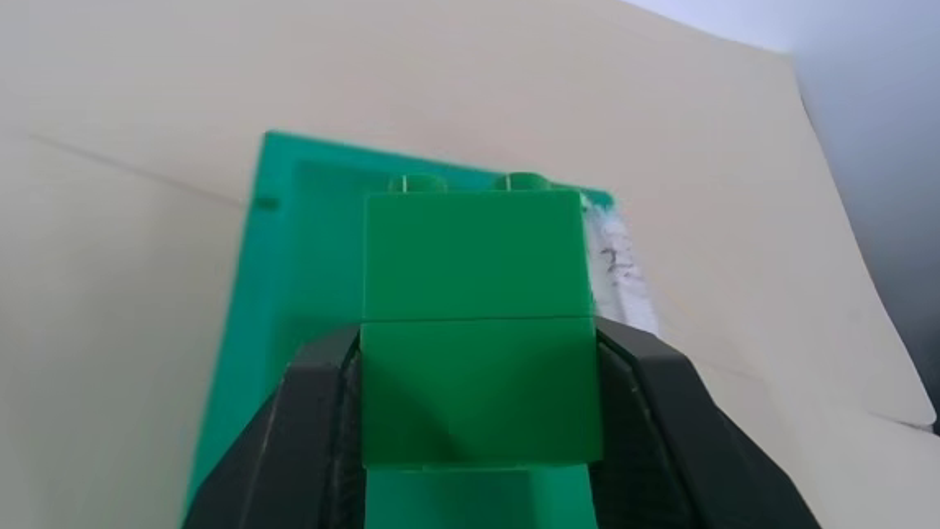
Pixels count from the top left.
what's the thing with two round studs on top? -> Green toy building bricks, stacked
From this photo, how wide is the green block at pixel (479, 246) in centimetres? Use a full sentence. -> A grasp on the green block at pixel (479, 246) requires a jaw opening of about 1.8cm.
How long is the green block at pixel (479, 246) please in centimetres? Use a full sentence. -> From one end to the other, the green block at pixel (479, 246) is roughly 3.0cm.
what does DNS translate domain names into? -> IP addresses
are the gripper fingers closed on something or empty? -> They're closed on something, gripping it from both sides.
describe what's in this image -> A gripper with dark fingers holds two stacked green toy bricks above a teal-green tray-like object on a pale beige surface.
